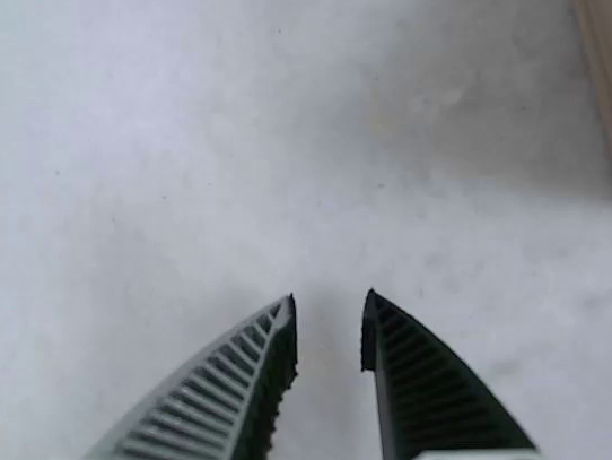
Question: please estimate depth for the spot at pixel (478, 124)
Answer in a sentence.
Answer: The spot at pixel (478, 124) appears at a camera distance of 5.6 inches.

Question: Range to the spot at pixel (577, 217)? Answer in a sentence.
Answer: Looking through the camera, the spot at pixel (577, 217) is about 5.3 inches away.

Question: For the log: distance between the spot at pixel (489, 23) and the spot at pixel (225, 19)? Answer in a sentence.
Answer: The segment joining the spot at pixel (489, 23) and the spot at pixel (225, 19) has a length of 3.2 inches.

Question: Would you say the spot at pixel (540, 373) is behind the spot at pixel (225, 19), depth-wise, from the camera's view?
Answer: no

